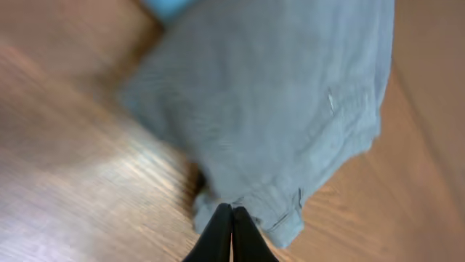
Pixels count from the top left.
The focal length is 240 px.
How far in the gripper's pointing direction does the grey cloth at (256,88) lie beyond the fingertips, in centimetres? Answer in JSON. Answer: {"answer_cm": 11.8}
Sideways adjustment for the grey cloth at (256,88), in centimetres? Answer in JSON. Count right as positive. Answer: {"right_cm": 1.9}
